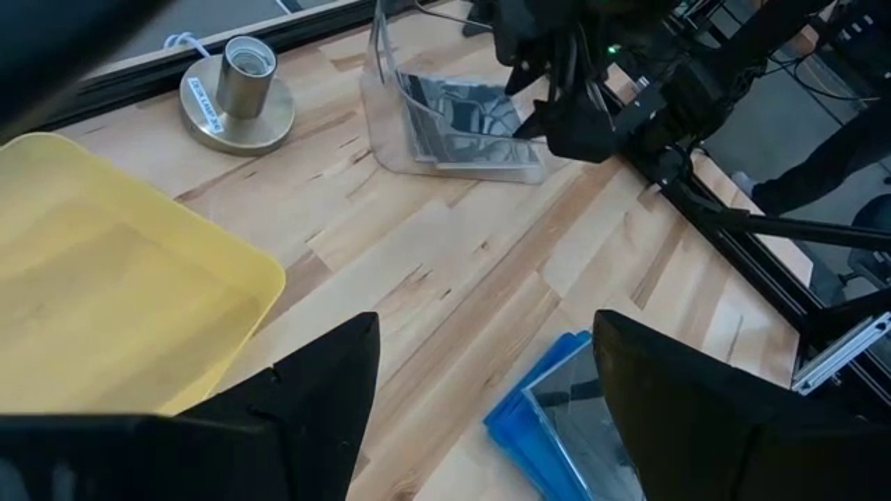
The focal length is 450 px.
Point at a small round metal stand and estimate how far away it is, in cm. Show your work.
Position in the image: (237, 102)
Endpoints: (216, 56), (256, 155)
Apparent span = √((256 - 216)² + (155 - 56)²) = 107 px
True span ≈ 9.9 cm
Depth = focal length · true span / apparent span = 450 · 9.9 / 107 = 41.6 cm
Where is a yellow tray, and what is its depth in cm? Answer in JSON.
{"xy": [141, 292], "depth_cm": 32.6}
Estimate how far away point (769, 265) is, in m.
0.680
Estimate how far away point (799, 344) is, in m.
0.658
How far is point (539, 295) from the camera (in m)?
0.486
